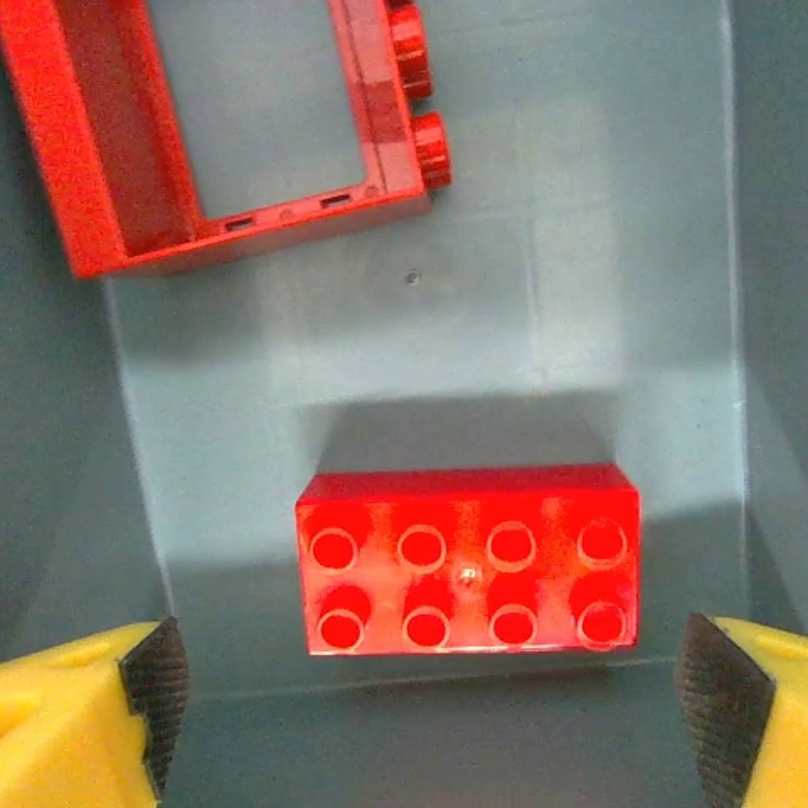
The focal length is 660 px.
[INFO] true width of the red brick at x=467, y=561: 3.4 centimeters.
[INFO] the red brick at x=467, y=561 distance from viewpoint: 12.0 centimeters.
